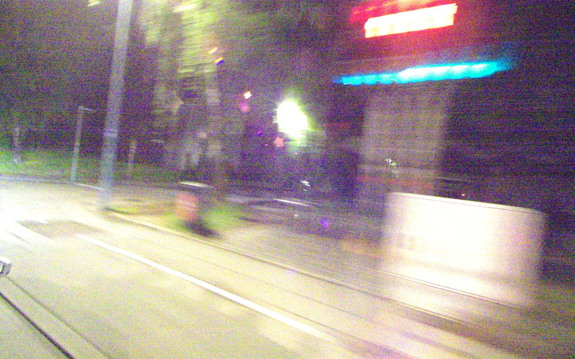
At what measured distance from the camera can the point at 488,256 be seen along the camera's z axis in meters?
3.47

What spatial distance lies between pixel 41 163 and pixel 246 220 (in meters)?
18.2

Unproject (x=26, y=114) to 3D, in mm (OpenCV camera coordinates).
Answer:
(-15228, -4089, 17145)

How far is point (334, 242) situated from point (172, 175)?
2106 cm

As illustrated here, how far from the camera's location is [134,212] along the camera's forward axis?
8.89 m

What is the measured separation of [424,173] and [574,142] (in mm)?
11002

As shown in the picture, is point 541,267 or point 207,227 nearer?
point 207,227

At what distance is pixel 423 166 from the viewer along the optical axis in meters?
19.0

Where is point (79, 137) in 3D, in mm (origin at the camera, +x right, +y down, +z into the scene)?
(-18583, -4255, 26275)

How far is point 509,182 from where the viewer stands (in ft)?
54.3

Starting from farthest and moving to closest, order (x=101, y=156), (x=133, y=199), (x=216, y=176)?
(x=101, y=156), (x=133, y=199), (x=216, y=176)

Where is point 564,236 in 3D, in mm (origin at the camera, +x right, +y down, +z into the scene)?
(11057, 1900, 11835)

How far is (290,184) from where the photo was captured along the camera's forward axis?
114 ft

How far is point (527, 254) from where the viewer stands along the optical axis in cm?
871

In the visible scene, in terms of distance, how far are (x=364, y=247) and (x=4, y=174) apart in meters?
19.3

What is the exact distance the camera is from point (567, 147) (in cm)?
750

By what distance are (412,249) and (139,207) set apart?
9.07 m

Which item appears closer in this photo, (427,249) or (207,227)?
(427,249)

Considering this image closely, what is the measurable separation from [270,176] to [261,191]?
9.49 meters

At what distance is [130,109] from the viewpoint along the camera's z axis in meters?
24.7

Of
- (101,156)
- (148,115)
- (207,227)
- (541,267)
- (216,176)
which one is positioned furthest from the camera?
(148,115)

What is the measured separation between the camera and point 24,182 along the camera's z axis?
561 inches

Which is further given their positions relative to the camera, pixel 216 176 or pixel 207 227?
pixel 216 176
